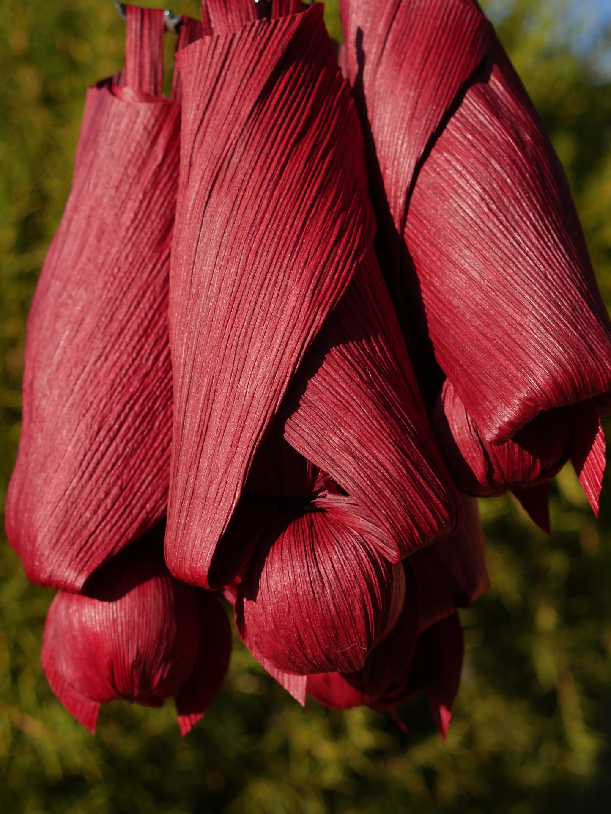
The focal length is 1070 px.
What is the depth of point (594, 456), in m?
0.209
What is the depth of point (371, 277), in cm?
20.7
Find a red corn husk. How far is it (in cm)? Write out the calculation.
Position in the image: (103, 332)
Endpoints: (67, 589), (148, 10)
Span in pixels = sqrt((148 - 67)^2 + (589 - 10)^2) = 585 px
Real span ≈ 12.0 cm
Distance = focal length * real span / span in pixels = 1070 * 12.0 / 585 = 21.9 cm
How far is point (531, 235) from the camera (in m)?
0.204
